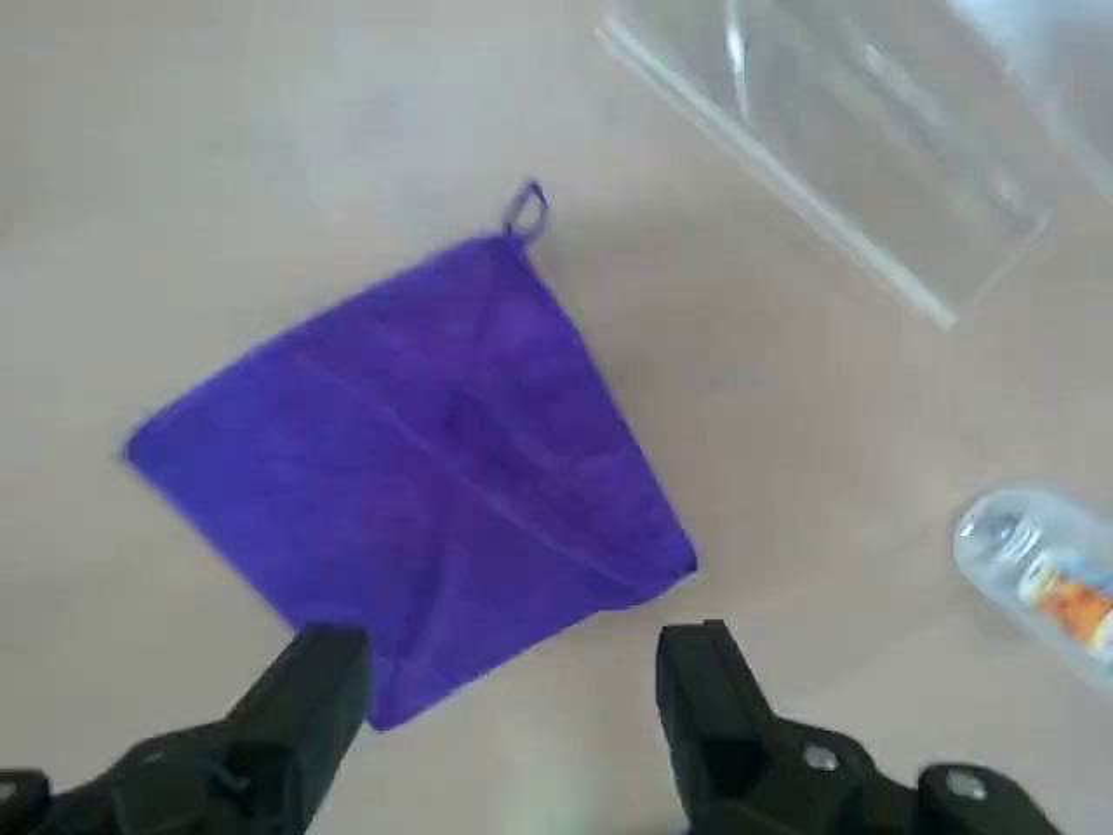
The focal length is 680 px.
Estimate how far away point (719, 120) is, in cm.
38.9
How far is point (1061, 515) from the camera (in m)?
0.453
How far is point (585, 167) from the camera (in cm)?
39.0
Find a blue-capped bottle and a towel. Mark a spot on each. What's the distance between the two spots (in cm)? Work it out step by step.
Blue-capped bottle: pixel (1033, 585), depth ≈ 43.8 cm
Towel: pixel (419, 470), depth ≈ 44.1 cm
Offset across the image ≈ 41.0 cm
Depth offset = 44.1 - 43.8 = 0.3 cm
Total distance = √(offset across the image² + depth offset²) = √(41.0² + 0.3²) = 41.0 cm
